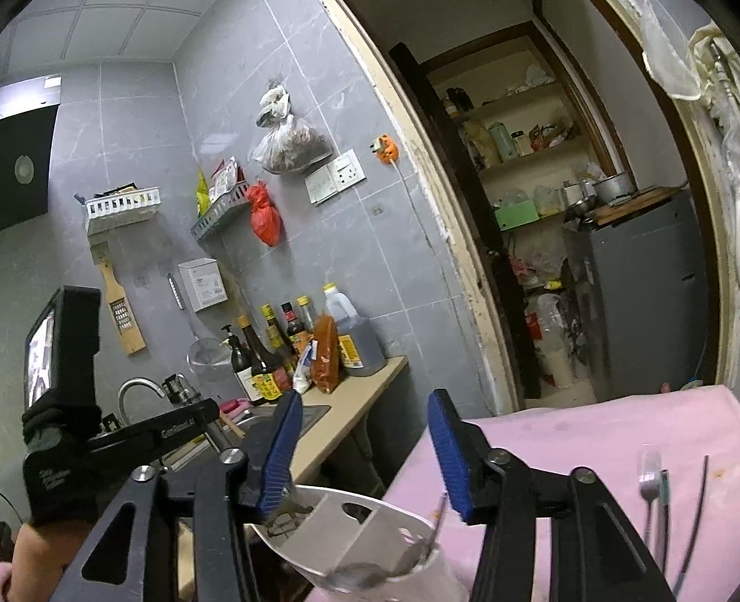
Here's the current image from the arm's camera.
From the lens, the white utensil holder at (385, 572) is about 12.5 centimeters away.
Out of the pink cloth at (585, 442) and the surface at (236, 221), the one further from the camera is the surface at (236, 221).
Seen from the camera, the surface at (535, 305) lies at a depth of 146.4 centimeters.
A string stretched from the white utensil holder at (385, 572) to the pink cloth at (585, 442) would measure 27.8 centimeters.
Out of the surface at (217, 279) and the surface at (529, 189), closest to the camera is the surface at (217, 279).
